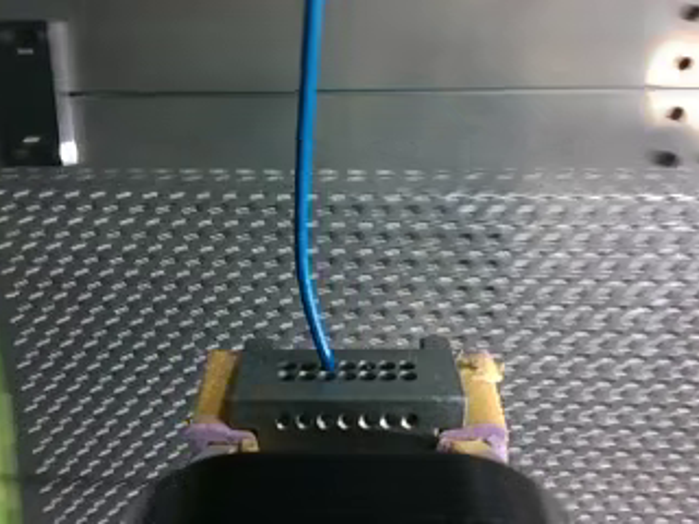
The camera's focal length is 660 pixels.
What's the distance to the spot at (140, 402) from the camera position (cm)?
53.7 centimetres.
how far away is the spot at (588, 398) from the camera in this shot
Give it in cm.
I'd say 50.0 centimetres.
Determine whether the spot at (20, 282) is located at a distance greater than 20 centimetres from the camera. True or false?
true
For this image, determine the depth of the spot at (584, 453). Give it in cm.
Depth: 51.3 centimetres.
